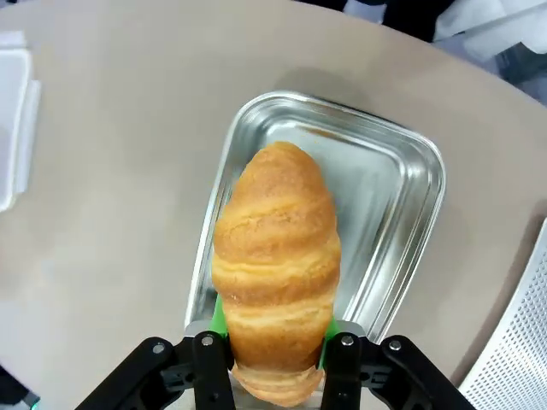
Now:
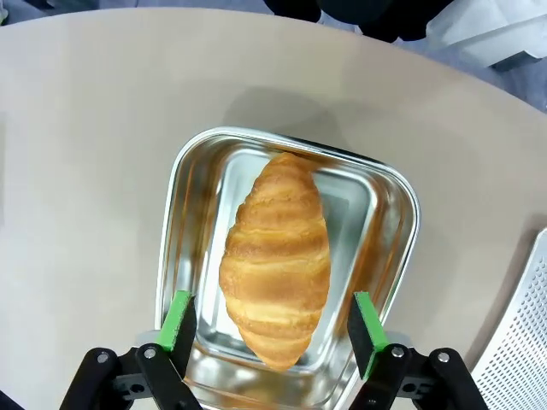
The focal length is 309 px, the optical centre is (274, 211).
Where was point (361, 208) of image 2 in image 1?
[389, 181]
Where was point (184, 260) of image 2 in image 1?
hidden
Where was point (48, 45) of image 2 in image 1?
[94, 16]
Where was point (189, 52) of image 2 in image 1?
[239, 31]
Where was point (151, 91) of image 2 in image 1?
[200, 64]
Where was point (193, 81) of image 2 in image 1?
[242, 57]
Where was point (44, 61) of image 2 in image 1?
[89, 30]
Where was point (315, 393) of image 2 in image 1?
hidden
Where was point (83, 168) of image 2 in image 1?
[123, 133]
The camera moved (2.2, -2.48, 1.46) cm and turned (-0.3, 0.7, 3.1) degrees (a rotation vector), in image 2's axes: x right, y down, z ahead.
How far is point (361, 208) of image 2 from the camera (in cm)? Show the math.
Same point in image 1: (389, 181)
Lens distortion: too large to triangulate
Estimated depth ~ 19.4 cm
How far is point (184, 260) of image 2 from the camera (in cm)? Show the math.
Same point in image 1: hidden, so can't triangulate
Estimated depth ~ 18.7 cm
